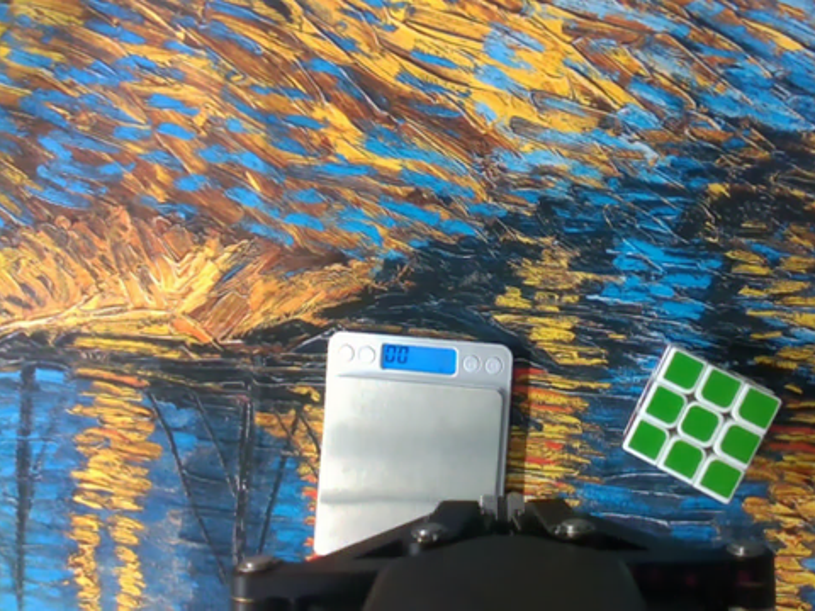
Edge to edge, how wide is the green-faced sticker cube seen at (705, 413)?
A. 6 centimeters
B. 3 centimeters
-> A.
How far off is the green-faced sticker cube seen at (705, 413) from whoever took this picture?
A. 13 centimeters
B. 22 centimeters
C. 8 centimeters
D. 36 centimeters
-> D.
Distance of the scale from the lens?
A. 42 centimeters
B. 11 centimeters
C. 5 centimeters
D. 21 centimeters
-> A.
